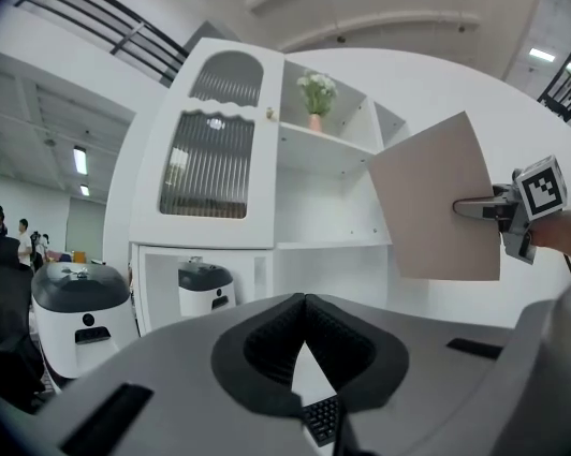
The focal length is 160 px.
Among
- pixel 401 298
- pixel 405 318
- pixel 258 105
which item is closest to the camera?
pixel 405 318

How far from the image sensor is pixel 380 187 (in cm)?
32.7

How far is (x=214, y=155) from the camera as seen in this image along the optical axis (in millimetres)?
325

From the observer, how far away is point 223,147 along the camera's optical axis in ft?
1.088

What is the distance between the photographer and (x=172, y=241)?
0.288 metres

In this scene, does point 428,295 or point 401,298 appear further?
point 401,298

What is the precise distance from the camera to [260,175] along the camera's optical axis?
0.347 metres

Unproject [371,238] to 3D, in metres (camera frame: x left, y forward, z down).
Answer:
(-0.322, 0.558, 0.044)

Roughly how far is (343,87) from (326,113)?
16.7cm

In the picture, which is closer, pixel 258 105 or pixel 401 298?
pixel 258 105

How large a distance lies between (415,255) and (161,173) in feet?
1.924

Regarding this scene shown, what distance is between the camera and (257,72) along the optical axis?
14.06 inches

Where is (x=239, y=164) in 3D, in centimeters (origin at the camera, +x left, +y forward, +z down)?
(10.3, 34.0, -13.9)

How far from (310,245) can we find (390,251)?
652 mm

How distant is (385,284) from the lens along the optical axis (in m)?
0.827

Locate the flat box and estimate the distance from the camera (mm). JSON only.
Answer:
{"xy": [434, 200], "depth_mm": 233}

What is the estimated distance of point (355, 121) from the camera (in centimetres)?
61.1

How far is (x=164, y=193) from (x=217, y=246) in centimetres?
15.4
